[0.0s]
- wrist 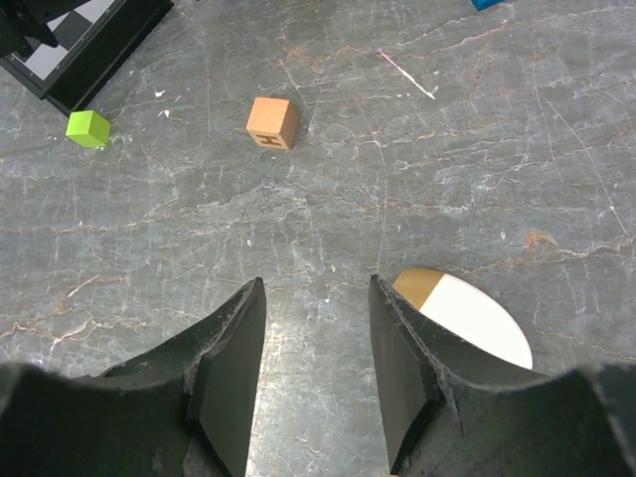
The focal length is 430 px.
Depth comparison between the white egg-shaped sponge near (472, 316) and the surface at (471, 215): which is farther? surface at (471, 215)
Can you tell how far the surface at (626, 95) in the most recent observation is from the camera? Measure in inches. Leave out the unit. 12.0
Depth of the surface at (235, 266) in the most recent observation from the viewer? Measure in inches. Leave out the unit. 13.5
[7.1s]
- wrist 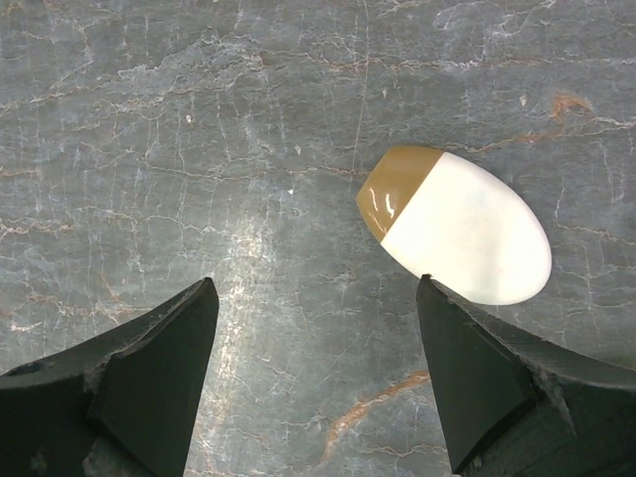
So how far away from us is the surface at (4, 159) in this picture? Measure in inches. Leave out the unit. 11.4
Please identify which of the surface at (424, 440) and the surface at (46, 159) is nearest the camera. surface at (424, 440)
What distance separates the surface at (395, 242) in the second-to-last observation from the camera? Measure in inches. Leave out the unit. 12.5
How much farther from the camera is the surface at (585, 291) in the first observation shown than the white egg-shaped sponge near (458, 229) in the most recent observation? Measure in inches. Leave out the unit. 3.0
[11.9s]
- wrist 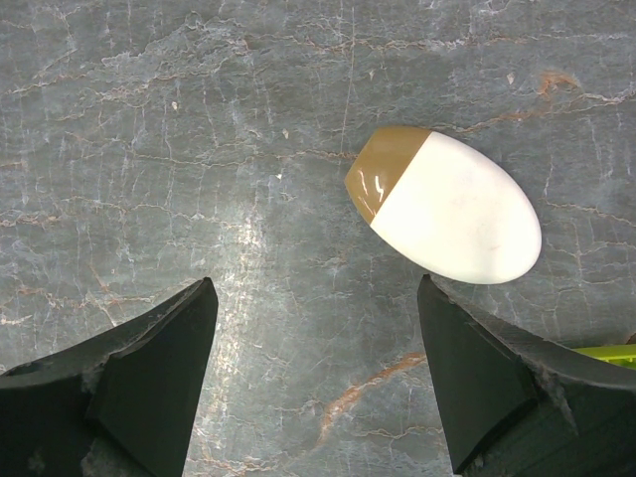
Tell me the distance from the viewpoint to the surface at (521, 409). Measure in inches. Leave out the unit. 2.9
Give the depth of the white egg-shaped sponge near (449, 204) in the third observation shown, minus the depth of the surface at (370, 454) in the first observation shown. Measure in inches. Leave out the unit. -3.2
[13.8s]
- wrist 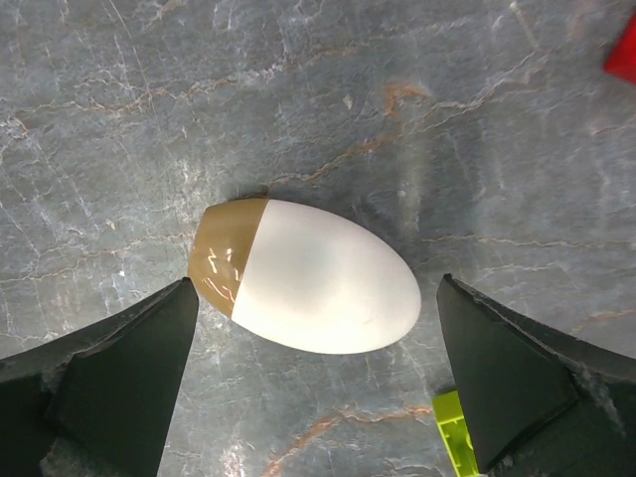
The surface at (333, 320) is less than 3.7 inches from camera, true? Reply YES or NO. NO
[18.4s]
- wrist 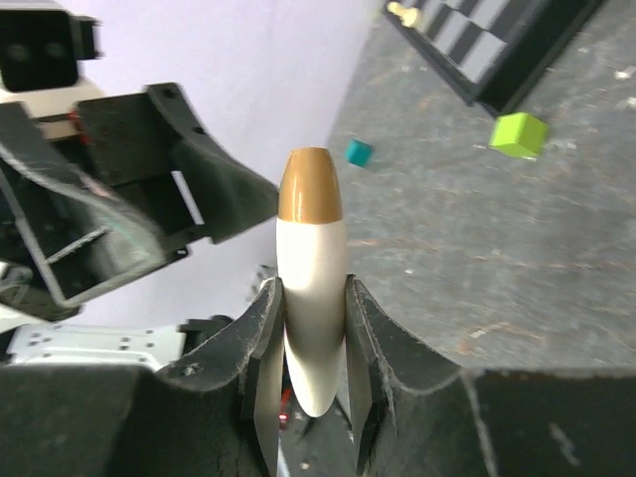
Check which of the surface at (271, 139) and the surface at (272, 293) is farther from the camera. surface at (271, 139)
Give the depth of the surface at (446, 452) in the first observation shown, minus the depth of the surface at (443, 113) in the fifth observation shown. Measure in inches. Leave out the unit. -15.2
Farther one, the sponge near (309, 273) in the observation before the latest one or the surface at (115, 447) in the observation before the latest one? sponge near (309, 273) in the observation before the latest one
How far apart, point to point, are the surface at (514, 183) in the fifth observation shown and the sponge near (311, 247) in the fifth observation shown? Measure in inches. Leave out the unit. 10.1
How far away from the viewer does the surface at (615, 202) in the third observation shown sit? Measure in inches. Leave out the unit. 8.3
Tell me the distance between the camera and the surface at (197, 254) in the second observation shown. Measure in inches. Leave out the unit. 10.2
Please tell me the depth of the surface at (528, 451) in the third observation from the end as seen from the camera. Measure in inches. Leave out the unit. 2.8
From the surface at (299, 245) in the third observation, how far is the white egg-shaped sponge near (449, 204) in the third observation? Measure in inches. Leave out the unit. 3.4
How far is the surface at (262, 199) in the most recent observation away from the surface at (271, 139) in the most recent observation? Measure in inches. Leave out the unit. 24.2
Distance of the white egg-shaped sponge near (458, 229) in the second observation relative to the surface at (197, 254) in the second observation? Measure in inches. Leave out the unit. 5.9
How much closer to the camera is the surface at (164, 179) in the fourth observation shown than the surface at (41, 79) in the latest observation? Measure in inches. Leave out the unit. 1.5
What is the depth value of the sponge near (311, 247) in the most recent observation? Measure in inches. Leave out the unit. 5.1
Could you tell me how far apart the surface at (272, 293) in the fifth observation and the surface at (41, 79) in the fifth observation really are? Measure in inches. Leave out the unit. 8.0
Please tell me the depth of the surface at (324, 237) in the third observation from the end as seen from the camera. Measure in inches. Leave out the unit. 9.4
